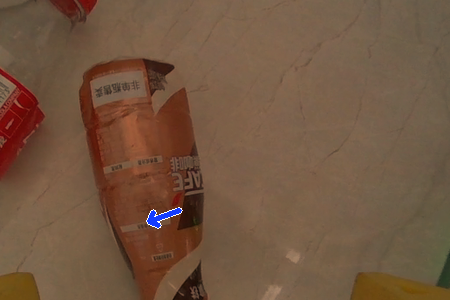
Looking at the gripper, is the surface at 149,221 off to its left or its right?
Left, I think.
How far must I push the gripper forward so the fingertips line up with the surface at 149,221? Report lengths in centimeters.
The surface at 149,221 is 7.1 cm ahead.
